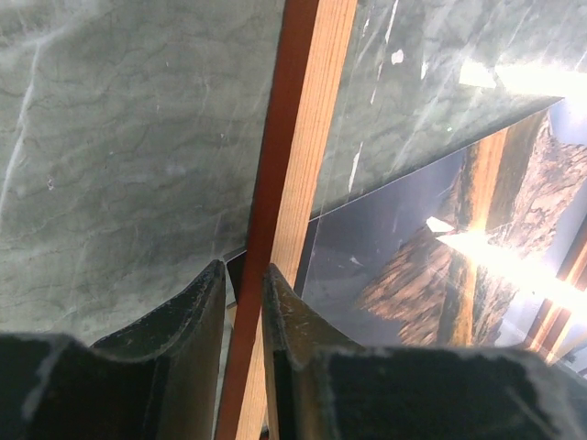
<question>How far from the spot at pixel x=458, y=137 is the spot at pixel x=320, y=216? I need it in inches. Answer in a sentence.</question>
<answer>The distance separating the spot at pixel x=320, y=216 and the spot at pixel x=458, y=137 is roughly 3.7 in.</answer>
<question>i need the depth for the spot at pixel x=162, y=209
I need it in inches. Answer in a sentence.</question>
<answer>The z-distance from the camera to the spot at pixel x=162, y=209 is 5.5 in.</answer>
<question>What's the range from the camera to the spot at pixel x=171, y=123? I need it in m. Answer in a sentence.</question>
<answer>The camera is separated from the spot at pixel x=171, y=123 by 0.128 m.</answer>
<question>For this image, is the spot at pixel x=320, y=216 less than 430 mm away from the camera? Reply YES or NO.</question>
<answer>YES</answer>
